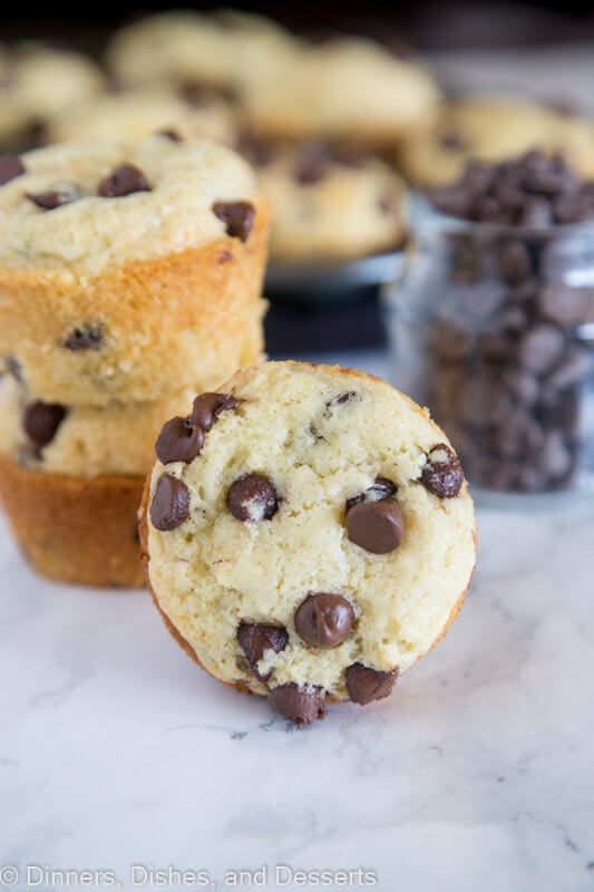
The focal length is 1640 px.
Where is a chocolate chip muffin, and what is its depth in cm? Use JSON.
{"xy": [308, 533], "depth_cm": 27.8}
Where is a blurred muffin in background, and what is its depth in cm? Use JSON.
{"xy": [338, 93], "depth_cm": 54.4}
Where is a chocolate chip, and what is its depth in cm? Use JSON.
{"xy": [324, 619], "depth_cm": 27.3}
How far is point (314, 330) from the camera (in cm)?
43.8
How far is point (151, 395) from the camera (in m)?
0.31
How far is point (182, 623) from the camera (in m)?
0.28
